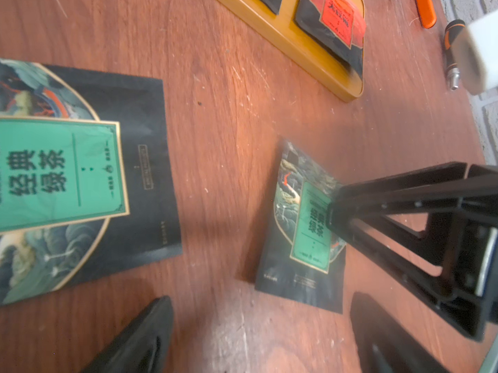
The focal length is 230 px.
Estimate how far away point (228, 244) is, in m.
0.124
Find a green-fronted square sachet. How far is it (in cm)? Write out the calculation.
Pixel: (31, 172)
Edges: (31, 118), (31, 227)
Size in pixels = 227 - 118 = 109 px
Real size ≈ 3.7 cm
Depth = focal length × real size / size in pixels = 230 × 3.7 / 109 = 7.8 cm
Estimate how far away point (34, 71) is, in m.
0.090
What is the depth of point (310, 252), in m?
0.153
